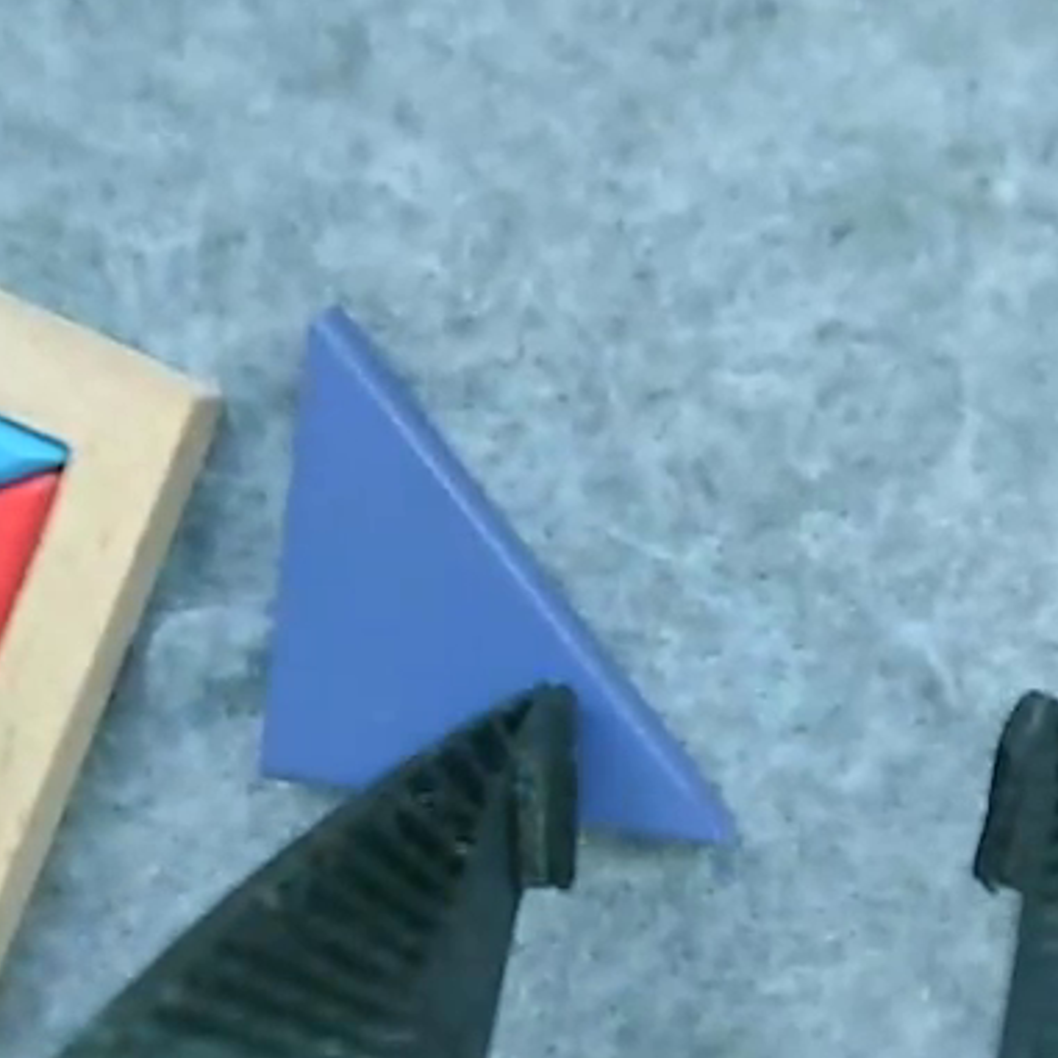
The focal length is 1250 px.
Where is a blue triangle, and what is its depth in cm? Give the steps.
Pixel: (390, 573)
Edge pixels: (268, 776), (539, 568)
Size in pixels = √((539 - 268)² + (776 - 568)²) = 342 px
Actual size ≈ 3.6 cm
Distance = focal length × actual size / size in pixels = 1250 × 3.6 / 342 = 13.2 cm
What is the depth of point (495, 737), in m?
0.113
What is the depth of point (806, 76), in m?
0.124
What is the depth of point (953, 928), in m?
0.134
